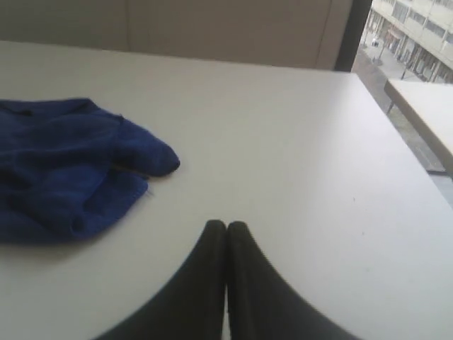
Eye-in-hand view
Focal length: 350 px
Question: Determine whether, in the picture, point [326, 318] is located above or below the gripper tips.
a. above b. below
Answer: b

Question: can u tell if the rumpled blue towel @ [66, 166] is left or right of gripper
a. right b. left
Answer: b

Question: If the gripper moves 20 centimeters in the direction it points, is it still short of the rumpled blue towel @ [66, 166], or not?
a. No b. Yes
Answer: b

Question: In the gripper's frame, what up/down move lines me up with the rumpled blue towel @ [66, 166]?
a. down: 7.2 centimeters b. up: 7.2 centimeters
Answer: a

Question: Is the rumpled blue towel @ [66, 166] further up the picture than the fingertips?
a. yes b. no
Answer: a

